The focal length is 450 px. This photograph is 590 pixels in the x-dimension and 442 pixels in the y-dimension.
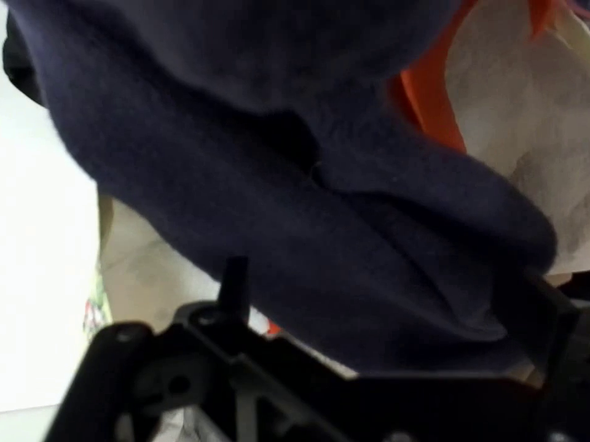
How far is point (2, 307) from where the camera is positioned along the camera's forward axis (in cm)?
48.7

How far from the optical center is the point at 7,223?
0.401 m

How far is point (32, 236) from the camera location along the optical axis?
0.412 meters

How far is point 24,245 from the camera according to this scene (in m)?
0.420

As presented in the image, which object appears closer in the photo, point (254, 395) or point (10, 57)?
point (254, 395)

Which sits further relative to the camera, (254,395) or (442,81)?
(442,81)

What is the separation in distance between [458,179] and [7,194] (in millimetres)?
376

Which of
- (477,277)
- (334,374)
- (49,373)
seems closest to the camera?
(334,374)

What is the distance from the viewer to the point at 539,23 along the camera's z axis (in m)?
0.169

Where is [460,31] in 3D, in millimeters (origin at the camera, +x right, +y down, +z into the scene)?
(65, -75, 180)

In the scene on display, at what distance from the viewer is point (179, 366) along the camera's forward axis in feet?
0.364

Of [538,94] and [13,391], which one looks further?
[13,391]

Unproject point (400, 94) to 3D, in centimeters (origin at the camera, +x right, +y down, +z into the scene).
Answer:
(4.1, -4.9, 17.6)

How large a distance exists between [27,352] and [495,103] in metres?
0.588

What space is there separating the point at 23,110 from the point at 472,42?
11.93 inches

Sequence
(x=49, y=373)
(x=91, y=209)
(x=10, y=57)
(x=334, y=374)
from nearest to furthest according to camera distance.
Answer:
1. (x=334, y=374)
2. (x=10, y=57)
3. (x=91, y=209)
4. (x=49, y=373)

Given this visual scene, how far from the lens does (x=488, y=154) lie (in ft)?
0.726

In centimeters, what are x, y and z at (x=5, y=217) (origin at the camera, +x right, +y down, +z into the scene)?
(-25.7, -0.4, 39.5)

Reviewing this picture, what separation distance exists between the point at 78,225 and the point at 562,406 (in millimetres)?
405

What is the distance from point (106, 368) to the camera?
94 mm

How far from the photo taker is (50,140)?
0.341 metres

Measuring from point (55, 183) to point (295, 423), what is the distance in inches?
14.07

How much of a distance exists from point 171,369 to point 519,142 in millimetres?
187
